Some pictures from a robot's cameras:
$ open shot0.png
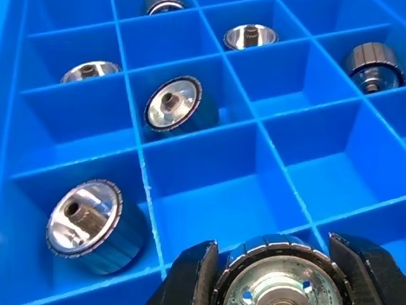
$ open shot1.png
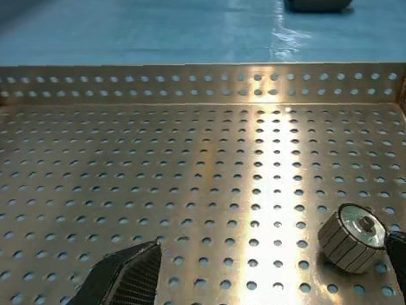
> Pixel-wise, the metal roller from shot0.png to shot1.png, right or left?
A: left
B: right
B
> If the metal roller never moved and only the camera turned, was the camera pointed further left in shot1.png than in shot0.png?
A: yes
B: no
A
